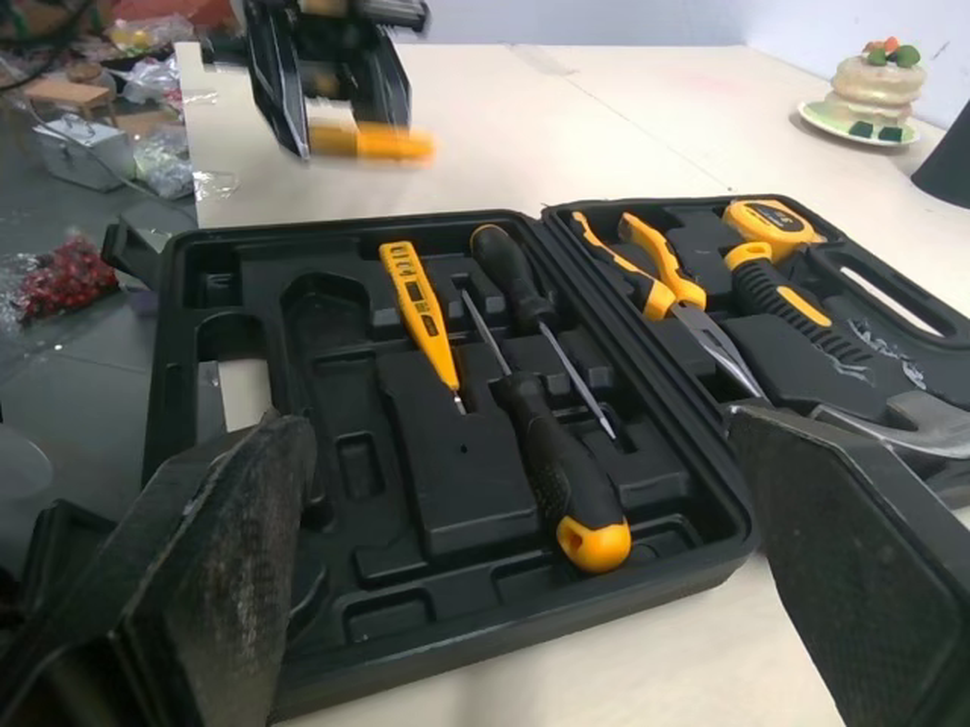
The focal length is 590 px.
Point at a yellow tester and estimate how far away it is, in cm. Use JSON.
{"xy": [419, 302], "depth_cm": 28.0}
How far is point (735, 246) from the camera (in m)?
0.345
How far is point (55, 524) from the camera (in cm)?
15.2
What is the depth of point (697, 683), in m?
0.177
